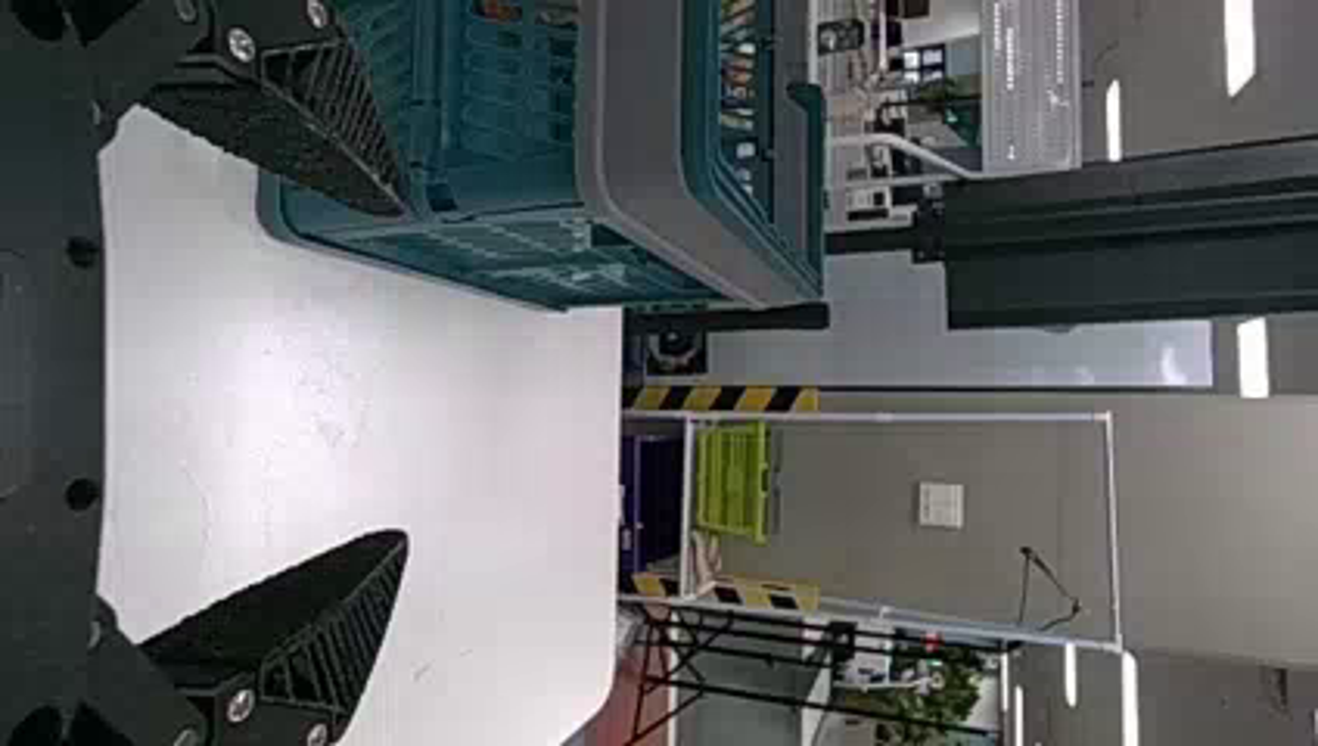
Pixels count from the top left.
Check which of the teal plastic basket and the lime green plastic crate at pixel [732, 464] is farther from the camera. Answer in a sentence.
From the camera's viewpoint, the farther of the teal plastic basket and the lime green plastic crate at pixel [732, 464] is the lime green plastic crate.
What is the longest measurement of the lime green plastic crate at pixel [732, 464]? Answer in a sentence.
The true length of the lime green plastic crate at pixel [732, 464], not its pixel size, is 30.2 cm.
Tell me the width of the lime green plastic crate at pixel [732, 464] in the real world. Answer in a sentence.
From the image, the width of the lime green plastic crate at pixel [732, 464] is estimated at 19.9 cm.
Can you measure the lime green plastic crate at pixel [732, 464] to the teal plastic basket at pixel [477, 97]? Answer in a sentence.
In the real scene, the lime green plastic crate at pixel [732, 464] and the teal plastic basket at pixel [477, 97] are separated by 168.7 cm, point to point.
